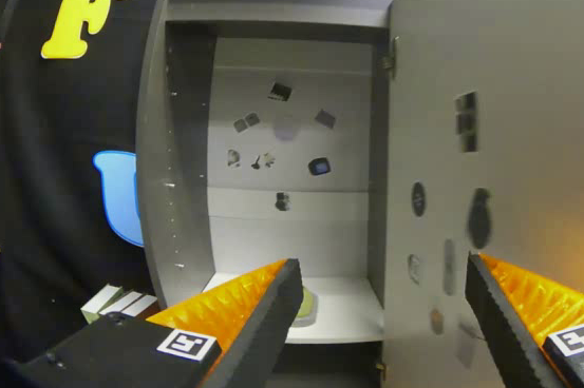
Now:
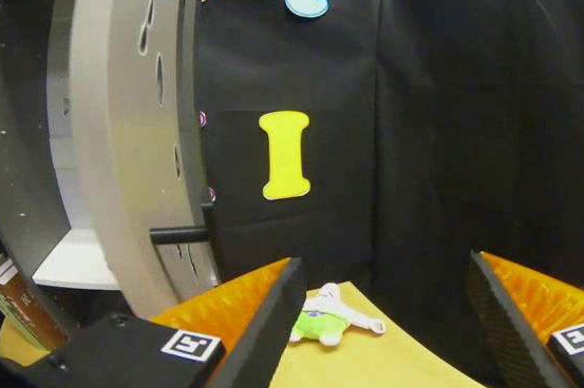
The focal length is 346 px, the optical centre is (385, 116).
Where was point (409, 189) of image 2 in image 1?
hidden
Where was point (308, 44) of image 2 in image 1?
hidden
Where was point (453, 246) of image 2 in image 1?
hidden
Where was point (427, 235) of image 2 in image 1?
hidden
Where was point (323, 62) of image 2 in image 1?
hidden
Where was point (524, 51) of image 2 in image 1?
out of view
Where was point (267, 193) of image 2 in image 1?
hidden
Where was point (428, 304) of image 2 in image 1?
hidden
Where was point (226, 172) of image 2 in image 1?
hidden
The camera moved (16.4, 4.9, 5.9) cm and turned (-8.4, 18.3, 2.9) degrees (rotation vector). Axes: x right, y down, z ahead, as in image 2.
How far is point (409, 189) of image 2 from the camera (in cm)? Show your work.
Same point in image 1: hidden, so can't triangulate
Estimated depth ≈ 134.1 cm
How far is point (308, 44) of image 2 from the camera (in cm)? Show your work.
Same point in image 1: hidden, so can't triangulate
Estimated depth ≈ 122.2 cm
